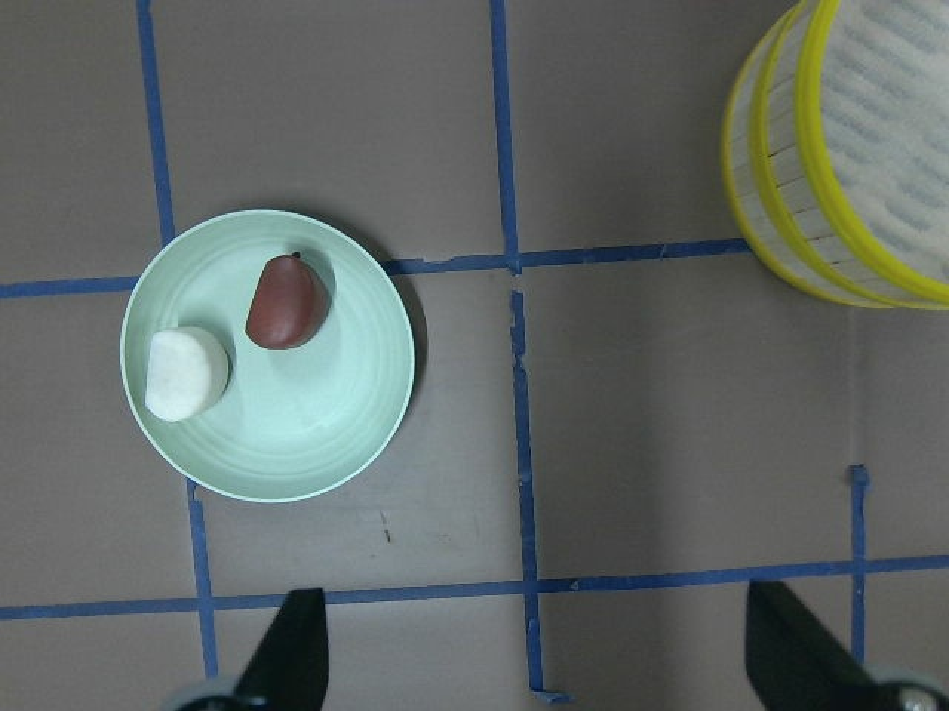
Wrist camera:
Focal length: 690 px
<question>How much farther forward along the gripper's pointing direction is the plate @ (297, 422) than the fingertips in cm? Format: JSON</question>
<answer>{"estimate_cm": 33.0}</answer>
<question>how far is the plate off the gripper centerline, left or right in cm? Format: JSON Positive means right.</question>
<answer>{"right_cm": -14.5}</answer>
